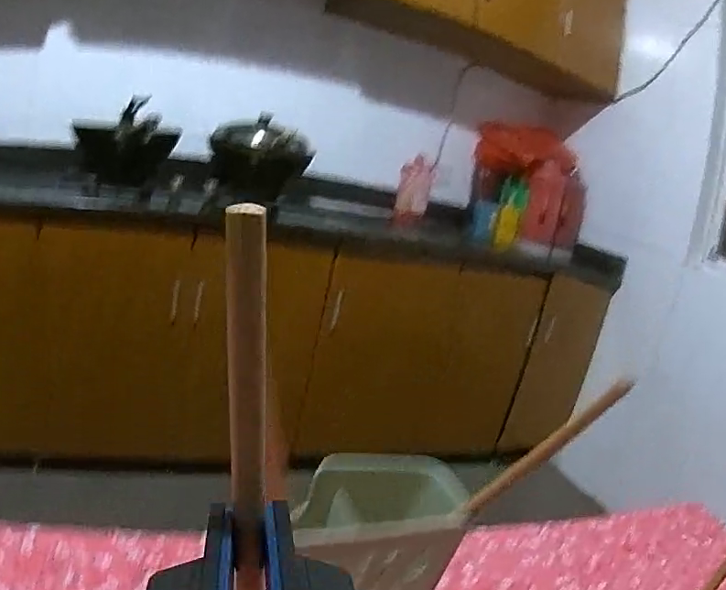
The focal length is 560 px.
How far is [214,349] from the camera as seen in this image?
144.5 centimetres

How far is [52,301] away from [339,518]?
1146 mm

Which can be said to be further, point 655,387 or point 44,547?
point 655,387

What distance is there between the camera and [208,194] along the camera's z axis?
1498 mm

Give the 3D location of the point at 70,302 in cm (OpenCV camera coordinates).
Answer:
(-70.0, 0.4, 123.8)

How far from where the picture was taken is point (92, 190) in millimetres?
1350

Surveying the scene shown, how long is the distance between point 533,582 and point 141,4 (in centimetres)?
189.1

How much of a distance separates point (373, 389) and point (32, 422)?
39.37 inches

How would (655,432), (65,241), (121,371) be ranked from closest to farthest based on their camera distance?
(65,241), (121,371), (655,432)

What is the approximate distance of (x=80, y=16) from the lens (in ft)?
5.00

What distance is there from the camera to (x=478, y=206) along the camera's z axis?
219.3 cm

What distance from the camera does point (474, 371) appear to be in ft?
6.12

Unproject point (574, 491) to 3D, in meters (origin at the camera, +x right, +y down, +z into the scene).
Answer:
(0.864, 0.729, 2.030)

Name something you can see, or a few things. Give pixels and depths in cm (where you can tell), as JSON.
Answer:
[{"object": "kitchen counter", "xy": [68, 196], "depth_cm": 122.3}, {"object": "pale green utensil holder", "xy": [374, 516]}, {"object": "wooden chopstick", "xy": [246, 378]}]

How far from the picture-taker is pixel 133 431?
140.9 cm

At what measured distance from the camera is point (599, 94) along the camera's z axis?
82.69 inches

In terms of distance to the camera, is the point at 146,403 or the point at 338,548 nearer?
the point at 338,548

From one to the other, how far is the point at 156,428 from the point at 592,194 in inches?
74.02
